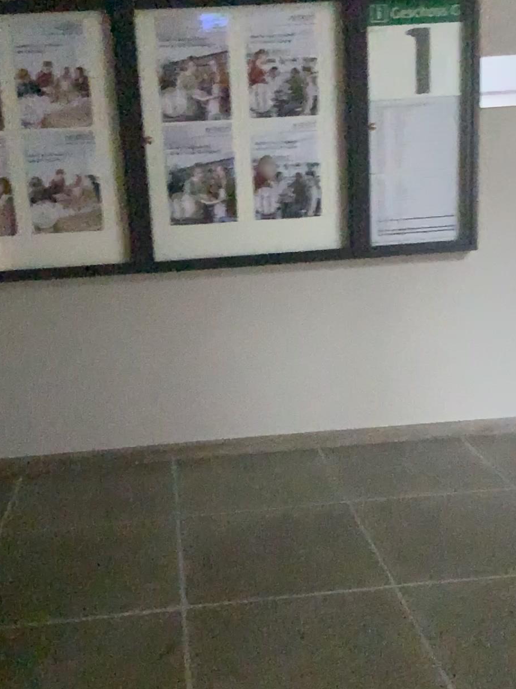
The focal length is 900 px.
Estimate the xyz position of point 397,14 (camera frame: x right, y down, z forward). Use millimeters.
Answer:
(594, -1401, 3818)

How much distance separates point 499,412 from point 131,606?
7.18 feet

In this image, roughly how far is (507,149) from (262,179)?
3.63 ft

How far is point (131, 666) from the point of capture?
2483mm

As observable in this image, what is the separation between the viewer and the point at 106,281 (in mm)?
3944

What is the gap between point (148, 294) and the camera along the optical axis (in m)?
3.98

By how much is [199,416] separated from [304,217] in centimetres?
102

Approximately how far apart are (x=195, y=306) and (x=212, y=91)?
0.93m

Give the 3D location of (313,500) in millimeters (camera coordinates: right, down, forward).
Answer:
(219, 620, 3559)

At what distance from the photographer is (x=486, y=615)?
105 inches

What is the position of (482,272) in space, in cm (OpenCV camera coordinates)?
(103, -33, 412)

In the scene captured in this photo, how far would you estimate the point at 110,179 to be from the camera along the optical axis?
382cm

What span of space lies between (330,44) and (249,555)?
2.16 metres

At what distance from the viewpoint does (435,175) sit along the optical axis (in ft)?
13.1

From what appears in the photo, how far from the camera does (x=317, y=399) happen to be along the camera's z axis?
4176mm

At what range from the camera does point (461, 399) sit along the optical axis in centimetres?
425

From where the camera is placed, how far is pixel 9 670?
8.14ft
